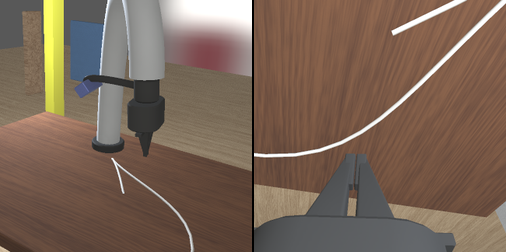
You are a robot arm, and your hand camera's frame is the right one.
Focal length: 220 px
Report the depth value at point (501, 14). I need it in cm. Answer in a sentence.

In camera coordinates, point (501, 14) has a depth of 21.0 centimeters.

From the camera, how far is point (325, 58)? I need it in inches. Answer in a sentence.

In camera coordinates, point (325, 58) has a depth of 9.0 inches.

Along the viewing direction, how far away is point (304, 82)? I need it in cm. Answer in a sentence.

From the lens, point (304, 82) is about 24.4 centimeters away.

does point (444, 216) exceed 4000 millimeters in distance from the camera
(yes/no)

no

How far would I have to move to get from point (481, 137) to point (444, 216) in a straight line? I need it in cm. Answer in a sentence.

The direct distance between point (481, 137) and point (444, 216) works out to 158.1 centimeters.

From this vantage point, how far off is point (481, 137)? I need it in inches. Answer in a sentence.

Point (481, 137) has a depth from the camera of 12.2 inches.

